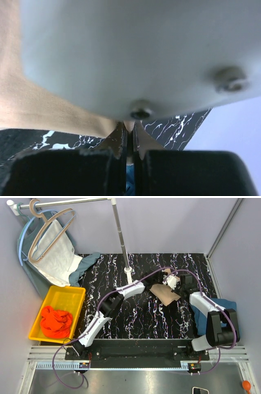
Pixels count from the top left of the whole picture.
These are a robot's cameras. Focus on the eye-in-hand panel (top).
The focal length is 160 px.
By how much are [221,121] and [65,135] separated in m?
0.39

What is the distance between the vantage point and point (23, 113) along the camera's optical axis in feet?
0.48

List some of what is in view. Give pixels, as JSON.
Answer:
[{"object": "white housing", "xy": [134, 53]}]

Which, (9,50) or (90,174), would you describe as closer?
(90,174)

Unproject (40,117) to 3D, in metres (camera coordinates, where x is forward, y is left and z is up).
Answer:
(0.157, 0.090, -0.018)

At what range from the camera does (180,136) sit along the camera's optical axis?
35.2cm

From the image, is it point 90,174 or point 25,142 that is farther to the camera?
point 25,142

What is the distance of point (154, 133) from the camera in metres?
0.30

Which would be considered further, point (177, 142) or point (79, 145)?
point (177, 142)

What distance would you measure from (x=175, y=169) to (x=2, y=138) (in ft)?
0.64

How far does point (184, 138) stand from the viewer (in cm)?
36.5

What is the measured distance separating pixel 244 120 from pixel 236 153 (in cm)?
8.6

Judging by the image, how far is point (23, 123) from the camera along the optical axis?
5.91 inches

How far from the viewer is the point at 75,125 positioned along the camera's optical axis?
0.17 m

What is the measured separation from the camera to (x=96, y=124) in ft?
0.58

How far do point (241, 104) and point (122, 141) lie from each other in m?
0.44

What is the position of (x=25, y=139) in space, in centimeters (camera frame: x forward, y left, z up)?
(17.6, 11.8, -4.5)

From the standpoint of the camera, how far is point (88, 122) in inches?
6.86
